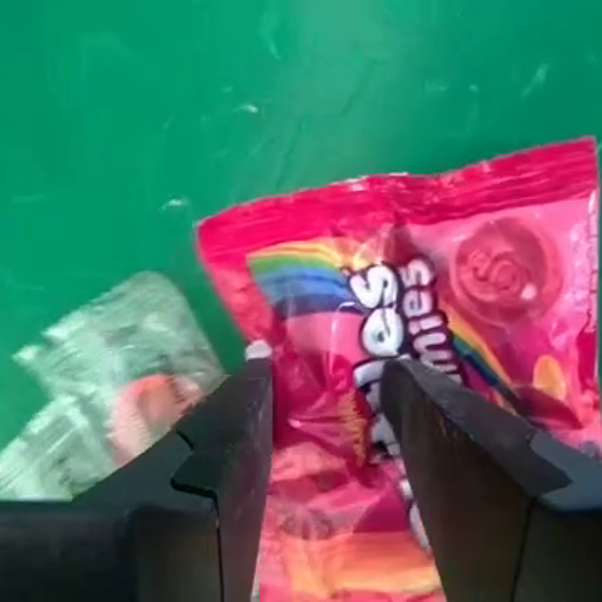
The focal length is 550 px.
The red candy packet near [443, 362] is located 2.0 centimeters from the end effector's fingertips.
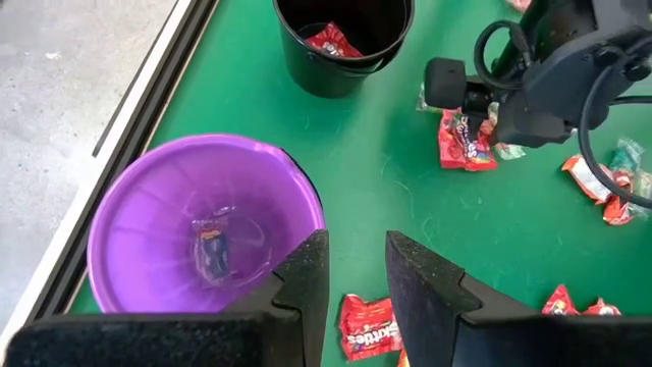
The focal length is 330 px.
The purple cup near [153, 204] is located 23.4 centimeters from the end effector's fingertips.
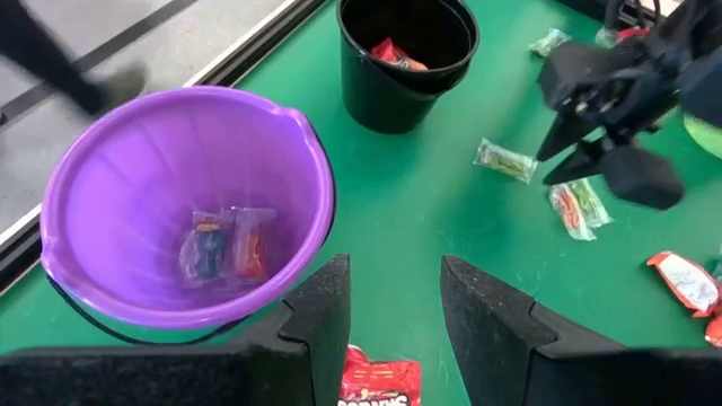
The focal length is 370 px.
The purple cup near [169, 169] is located 25.4 centimeters from the end effector's fingertips.
